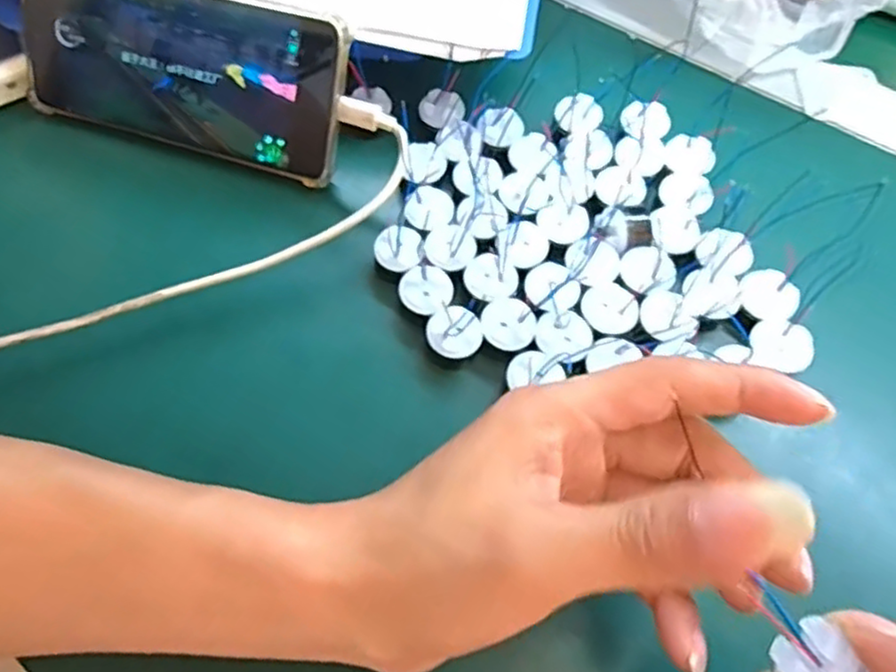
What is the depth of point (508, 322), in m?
0.282
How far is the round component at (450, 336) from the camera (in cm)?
28.3
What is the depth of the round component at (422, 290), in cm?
29.3
